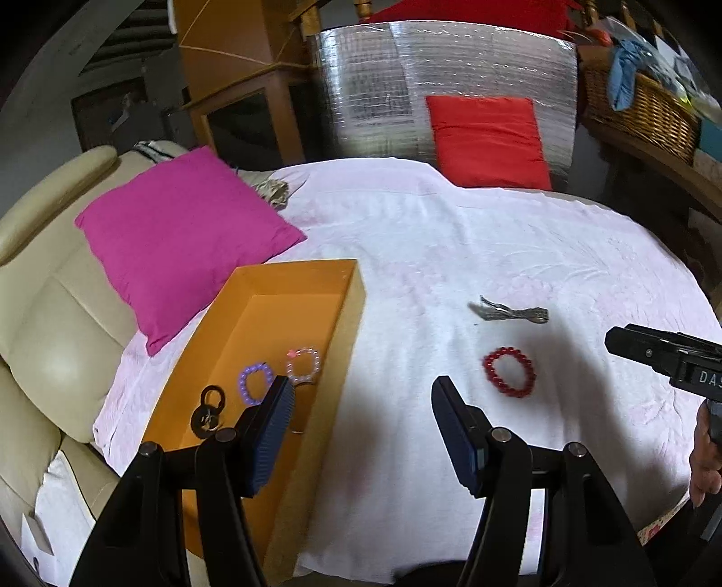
- Let me know the depth of point [199, 161]. Reply in plain English.
- The camera is 19.0 in from point [199, 161].
- Let me know the depth of point [264, 187]. Reply in plain English.
- The camera is 23.5 in from point [264, 187].
- Let me know the depth of point [503, 334]. Reply in plain English.
- The camera is 12.0 in from point [503, 334].
- Let me know the depth of point [253, 181]. Reply in plain English.
- The camera is 29.0 in from point [253, 181].
